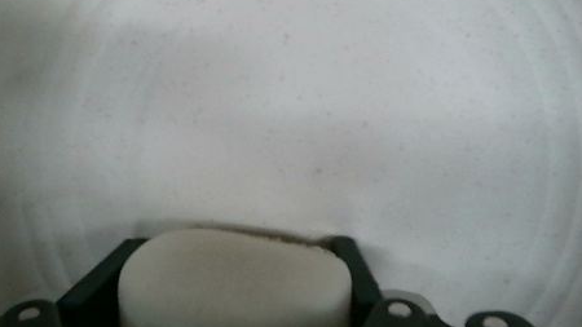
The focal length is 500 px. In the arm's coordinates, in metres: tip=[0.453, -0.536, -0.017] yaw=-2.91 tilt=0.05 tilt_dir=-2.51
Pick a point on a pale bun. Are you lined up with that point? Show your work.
Pale bun: at (233, 297)
Where the gripper would land: (237, 278)
Gap right in the image ≈ 0.001 m
Gap up in the image ≈ 0.016 m (as if seen from straight overhead; perspective puts the point's pixel below the landing spot)
Image right, in the arm's axes = (cos(yaw), sin(yaw)) = (cos(-2.91), sin(-2.91)) = (-0.973, -0.230)
Image up, in the arm's axes = (-sin(yaw), cos(yaw)) = (0.230, -0.973)
Move = gap right × image right + gap up × image up = 0.001 × (-0.973, -0.230) + 0.016 × (0.230, -0.973) = (0.003, -0.016) m
Target = tip + move = (0.453, -0.536) + (0.003, -0.016) = (0.456, -0.552) m
Length of the move = √(0.003² + (-0.016)²) = 0.016 m
Lined up (within 0.02 m)? 0.016 < 0.02, so yes
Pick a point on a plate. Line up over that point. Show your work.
Plate: at (304, 32)
Where the gripper would land: (237, 278)
Gap right in the image ≈ 0.022 m
Gap up in the image ≈ 0.079 m
Image right, in the arm's axes = (cos(yaw), sin(yaw)) = (cos(-2.91), sin(-2.91)) = (-0.973, -0.230)
Image up, in the arm's axes = (-sin(yaw), cos(yaw)) = (0.230, -0.973)
Move = gap right × image right + gap up × image up = 0.022 × (-0.973, -0.230) + 0.079 × (0.230, -0.973) = (-0.003, -0.082) m
Target = tip + move = (0.453, -0.536) + (-0.003, -0.082) = (0.450, -0.618) m
Length of the move = √((-0.003)² + (-0.082)²) = 0.082 m
Lined up to begin with (within 0.02 m)? 0.082 ≥ 0.02, so no
